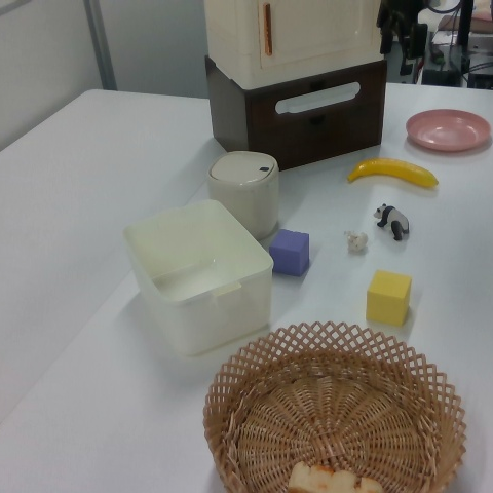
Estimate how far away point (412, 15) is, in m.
1.122
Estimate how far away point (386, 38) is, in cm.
123.3
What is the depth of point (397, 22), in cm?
114.6
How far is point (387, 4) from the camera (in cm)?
113.1
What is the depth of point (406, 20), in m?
1.130
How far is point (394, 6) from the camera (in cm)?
111.9
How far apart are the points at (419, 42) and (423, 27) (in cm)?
2.7
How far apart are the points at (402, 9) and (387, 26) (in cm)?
7.7
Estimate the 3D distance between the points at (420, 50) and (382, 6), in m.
0.137
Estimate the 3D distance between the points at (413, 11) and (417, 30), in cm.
3.7
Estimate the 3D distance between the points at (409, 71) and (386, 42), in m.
0.101
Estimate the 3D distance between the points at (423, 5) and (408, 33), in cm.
5.4
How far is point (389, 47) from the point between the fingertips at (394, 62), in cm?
4.4
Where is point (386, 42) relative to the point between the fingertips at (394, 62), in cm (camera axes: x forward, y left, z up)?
1.5, 1.3, 4.3
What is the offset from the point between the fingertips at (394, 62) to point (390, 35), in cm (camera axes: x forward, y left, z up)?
0.7, 0.6, 5.5
